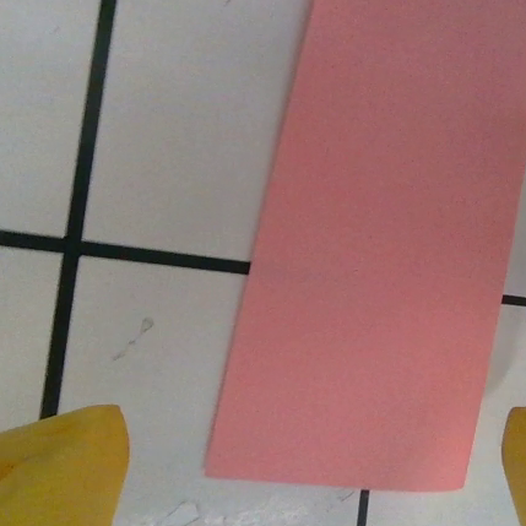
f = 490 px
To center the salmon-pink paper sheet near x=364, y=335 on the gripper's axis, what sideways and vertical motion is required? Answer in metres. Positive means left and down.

-0.018, 0.025

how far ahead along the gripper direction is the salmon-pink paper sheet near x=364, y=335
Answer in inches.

2.6

